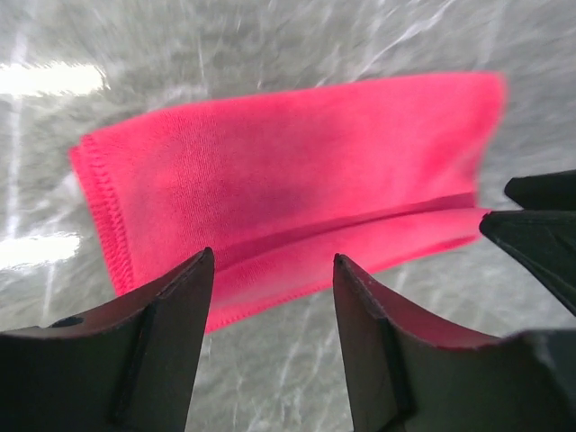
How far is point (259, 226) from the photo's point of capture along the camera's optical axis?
228mm

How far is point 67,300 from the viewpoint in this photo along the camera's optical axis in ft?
0.68

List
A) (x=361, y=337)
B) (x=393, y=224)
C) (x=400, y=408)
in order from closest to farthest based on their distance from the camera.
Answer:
1. (x=400, y=408)
2. (x=361, y=337)
3. (x=393, y=224)

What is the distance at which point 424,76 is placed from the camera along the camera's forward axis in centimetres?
25.3

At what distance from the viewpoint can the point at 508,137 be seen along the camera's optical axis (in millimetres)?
318

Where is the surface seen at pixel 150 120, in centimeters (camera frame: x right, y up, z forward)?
(-7.0, 5.0, 17.9)

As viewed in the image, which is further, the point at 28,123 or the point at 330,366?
the point at 330,366

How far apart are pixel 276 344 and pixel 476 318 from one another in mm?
227

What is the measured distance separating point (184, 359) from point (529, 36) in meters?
0.36

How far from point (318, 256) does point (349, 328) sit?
0.14 meters

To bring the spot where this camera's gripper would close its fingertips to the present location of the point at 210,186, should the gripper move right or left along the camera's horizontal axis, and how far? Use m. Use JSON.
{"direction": "left", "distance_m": 0.039}

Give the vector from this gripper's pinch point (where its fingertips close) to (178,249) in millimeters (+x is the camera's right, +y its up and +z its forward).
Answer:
(-58, -1, 57)

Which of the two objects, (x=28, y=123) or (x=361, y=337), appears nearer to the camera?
(x=361, y=337)

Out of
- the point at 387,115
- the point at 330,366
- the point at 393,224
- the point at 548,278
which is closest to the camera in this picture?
the point at 548,278

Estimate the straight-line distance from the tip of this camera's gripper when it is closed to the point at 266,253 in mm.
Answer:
87

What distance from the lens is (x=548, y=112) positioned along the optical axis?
0.33 m

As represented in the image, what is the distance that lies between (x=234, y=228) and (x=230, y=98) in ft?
0.26

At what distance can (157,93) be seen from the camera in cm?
19.7

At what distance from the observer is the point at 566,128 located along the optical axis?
34.7 cm

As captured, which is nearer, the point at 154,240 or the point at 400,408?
the point at 400,408

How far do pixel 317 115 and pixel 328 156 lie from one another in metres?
0.03

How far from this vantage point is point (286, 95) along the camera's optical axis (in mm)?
214

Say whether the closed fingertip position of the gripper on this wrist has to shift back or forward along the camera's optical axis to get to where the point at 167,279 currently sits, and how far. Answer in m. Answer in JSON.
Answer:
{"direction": "back", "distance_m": 0.040}

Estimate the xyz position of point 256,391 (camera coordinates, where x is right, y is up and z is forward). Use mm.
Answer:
(-24, -137, 278)

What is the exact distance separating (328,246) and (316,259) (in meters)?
0.01

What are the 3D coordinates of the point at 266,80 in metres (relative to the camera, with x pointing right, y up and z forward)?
(-0.012, 0.086, 0.219)

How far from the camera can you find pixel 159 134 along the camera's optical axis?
0.18 meters
